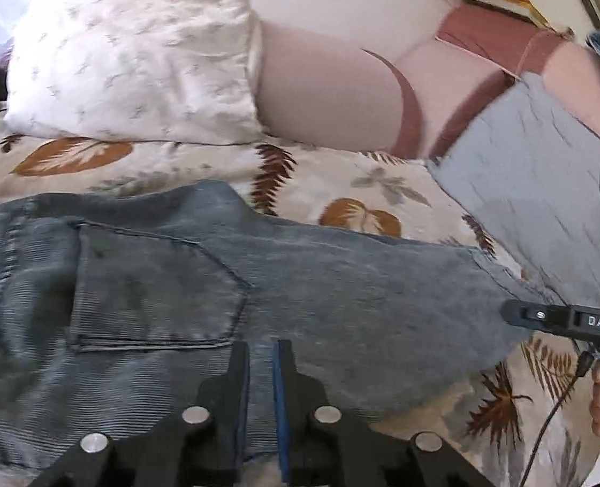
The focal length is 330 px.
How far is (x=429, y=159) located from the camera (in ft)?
2.455

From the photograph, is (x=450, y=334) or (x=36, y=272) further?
(x=450, y=334)

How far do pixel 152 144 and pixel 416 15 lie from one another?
87.7 centimetres

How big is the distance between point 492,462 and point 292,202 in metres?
0.343

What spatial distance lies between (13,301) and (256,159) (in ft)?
1.219

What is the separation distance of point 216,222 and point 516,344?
36.9 centimetres

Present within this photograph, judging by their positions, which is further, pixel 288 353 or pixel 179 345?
pixel 179 345

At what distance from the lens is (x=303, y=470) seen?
0.060 m

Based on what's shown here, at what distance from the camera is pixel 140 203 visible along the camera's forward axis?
24.6 centimetres

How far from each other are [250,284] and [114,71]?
1.079 feet

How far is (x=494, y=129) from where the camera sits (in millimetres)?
598

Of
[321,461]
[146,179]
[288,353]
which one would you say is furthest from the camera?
[146,179]

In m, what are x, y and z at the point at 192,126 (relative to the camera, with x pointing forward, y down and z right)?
(0.410, -0.161, -0.141)

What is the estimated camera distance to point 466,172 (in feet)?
2.057

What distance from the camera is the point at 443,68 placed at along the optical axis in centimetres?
74.5

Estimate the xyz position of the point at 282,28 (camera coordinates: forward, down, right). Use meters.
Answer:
(0.544, -0.422, -0.021)

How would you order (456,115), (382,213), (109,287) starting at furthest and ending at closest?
(456,115) → (382,213) → (109,287)

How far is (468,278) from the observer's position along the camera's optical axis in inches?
14.69

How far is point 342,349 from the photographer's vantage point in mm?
227

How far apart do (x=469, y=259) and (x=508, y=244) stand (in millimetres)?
224

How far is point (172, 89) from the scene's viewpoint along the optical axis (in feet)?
1.219

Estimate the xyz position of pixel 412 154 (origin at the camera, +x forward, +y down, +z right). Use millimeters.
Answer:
(737, -213, 272)

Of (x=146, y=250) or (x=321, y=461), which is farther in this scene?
(x=146, y=250)
